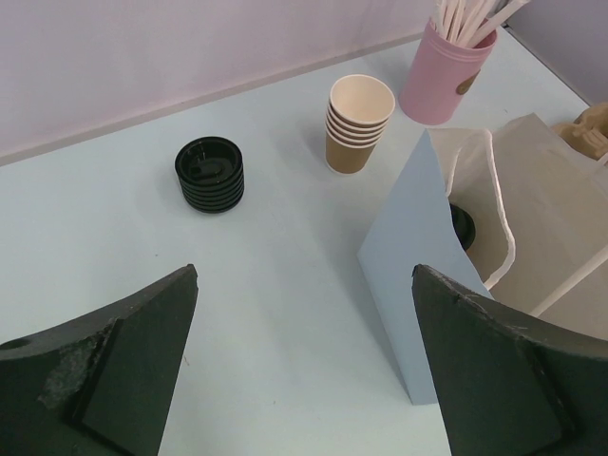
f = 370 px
Prompt: Taking x to grow rightward, would the offset dx = x_object - x_centre for the round black plastic lid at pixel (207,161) be positive or negative?
Response: Negative

Prompt: If the robot kept only the left half of the image, would the round black plastic lid still be visible?
Response: Yes

